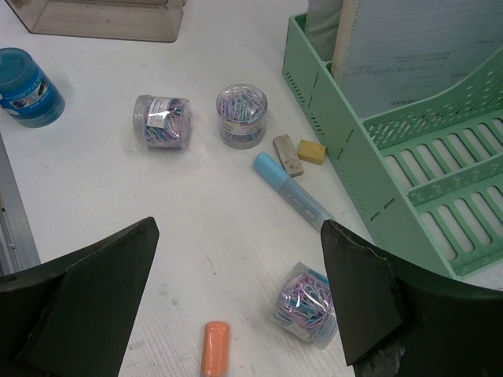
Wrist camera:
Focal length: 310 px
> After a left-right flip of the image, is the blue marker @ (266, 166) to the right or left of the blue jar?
Left.
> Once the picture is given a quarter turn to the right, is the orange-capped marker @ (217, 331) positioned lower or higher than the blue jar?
Lower.
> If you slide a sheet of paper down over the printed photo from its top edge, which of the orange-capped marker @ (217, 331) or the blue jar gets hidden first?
The blue jar.
